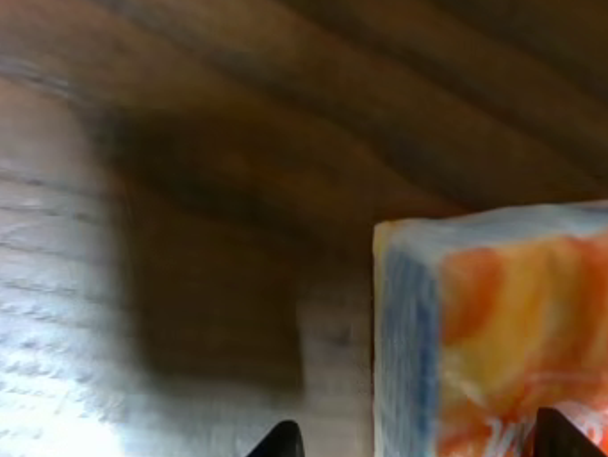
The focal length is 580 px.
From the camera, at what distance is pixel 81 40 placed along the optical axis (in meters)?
0.09

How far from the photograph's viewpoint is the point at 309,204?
99 mm

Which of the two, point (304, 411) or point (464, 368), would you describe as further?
point (304, 411)

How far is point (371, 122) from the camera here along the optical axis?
9.8 centimetres

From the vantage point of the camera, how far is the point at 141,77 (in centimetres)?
9.1

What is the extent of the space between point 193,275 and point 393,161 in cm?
3.9

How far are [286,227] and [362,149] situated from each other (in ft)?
0.06

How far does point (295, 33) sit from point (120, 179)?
0.04 metres

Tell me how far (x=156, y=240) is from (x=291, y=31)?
3.9cm

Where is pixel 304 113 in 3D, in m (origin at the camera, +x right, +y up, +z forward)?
(0.000, 0.019, 0.096)

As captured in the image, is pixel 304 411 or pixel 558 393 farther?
pixel 304 411

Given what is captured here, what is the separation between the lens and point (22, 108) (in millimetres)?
90

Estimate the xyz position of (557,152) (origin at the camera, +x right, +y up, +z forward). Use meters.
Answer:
(0.048, 0.015, 0.104)

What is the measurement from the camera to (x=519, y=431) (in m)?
0.09

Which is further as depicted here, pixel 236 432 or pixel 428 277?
pixel 236 432

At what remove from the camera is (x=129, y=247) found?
9.7 cm

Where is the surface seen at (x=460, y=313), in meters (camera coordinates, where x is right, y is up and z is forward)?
(0.022, -0.012, 0.080)

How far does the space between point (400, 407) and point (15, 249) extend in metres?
0.06

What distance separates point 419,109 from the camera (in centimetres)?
9.9

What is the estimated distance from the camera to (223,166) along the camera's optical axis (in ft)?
0.32

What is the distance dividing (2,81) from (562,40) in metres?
0.09
